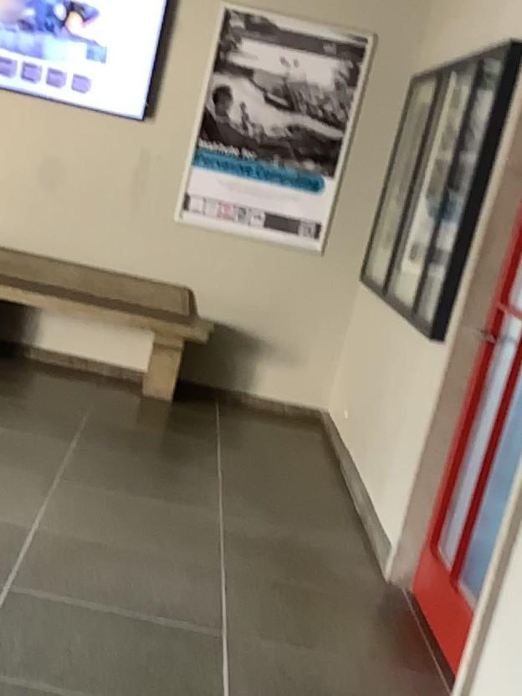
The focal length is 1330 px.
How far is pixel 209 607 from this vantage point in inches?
169

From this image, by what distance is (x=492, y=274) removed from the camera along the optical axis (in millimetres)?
4791

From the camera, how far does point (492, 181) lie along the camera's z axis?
200 inches

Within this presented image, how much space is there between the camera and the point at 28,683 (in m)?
3.36
